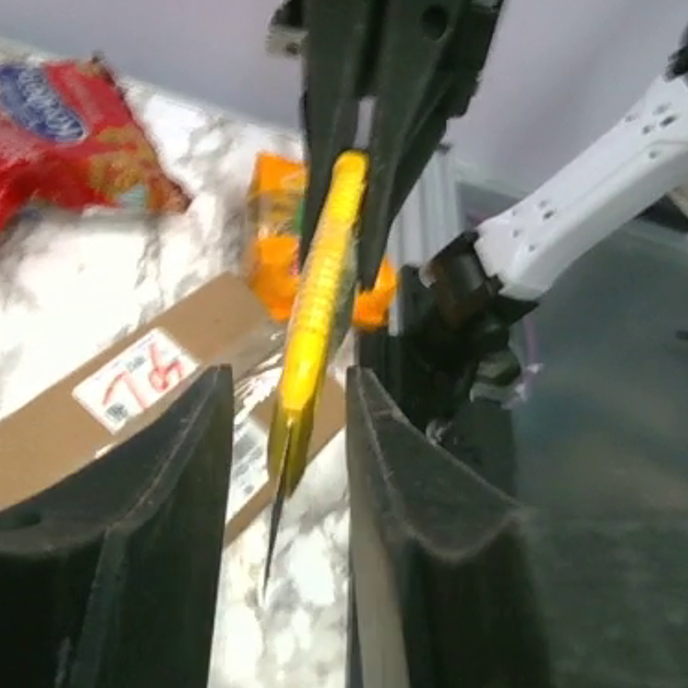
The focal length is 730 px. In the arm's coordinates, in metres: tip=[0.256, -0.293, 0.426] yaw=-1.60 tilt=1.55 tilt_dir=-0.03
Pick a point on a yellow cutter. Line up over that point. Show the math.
Yellow cutter: pixel (327, 268)
Where the gripper would land: (287, 381)
Gap right in the picture ~ 0.008 m
Gap up in the picture ~ 0.031 m
Picture right, in the arm's axes = (cos(yaw), sin(yaw)) = (cos(-1.60), sin(-1.60)) = (-0.029, -1.000)
Picture up, in the arm's axes = (-sin(yaw), cos(yaw)) = (1.000, -0.029)
Move = gap right * picture right + gap up * picture up = 0.008 * (-0.029, -1.000) + 0.031 * (1.000, -0.029) = (0.031, -0.009) m
Target = tip + move = (0.256, -0.293) + (0.031, -0.009) = (0.287, -0.302) m
Distance to move = sqrt(0.031**2 + (-0.009)**2) = 0.032 m
Lined up before moving (within 0.02 m)? 0.032 >= 0.02, so no
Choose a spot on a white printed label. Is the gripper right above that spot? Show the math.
White printed label: pixel (142, 373)
Where the gripper would land: (287, 381)
Gap right in the picture ~ -0.017 m
Gap up in the picture ~ 0.182 m
Picture right, in the arm's axes = (cos(yaw), sin(yaw)) = (cos(-1.60), sin(-1.60)) = (-0.029, -1.000)
Picture up, in the arm's axes = (-sin(yaw), cos(yaw)) = (1.000, -0.029)
Move = gap right * picture right + gap up * picture up = -0.017 * (-0.029, -1.000) + 0.182 * (1.000, -0.029) = (0.182, 0.012) m
Target = tip + move = (0.256, -0.293) + (0.182, 0.012) = (0.438, -0.281) m
Distance to move = sqrt(0.182**2 + 0.012**2) = 0.182 m
Lined up (within 0.02 m)? 0.182 >= 0.02, so no
